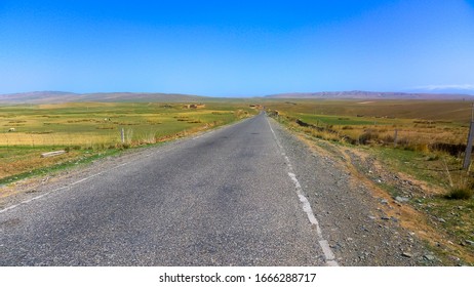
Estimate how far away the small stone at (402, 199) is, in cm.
790.0
